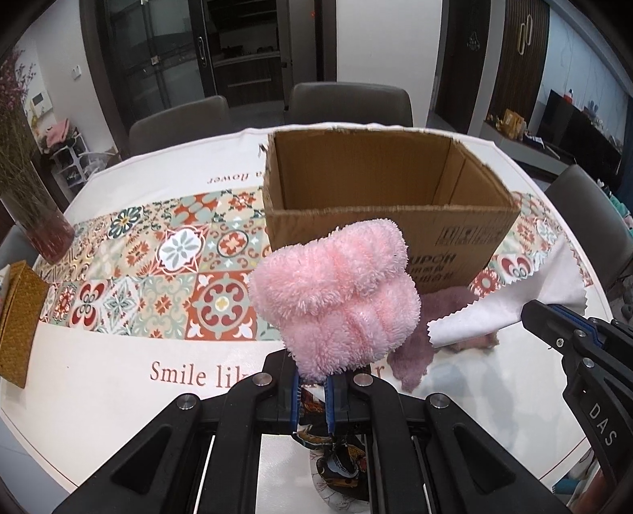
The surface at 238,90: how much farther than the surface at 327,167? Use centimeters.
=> around 241.0 cm
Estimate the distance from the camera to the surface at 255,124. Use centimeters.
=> around 242.8 cm
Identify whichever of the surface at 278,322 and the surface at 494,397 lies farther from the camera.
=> the surface at 494,397
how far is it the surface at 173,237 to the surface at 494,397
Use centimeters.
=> around 52.4 cm
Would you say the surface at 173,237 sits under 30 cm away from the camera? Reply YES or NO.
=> NO
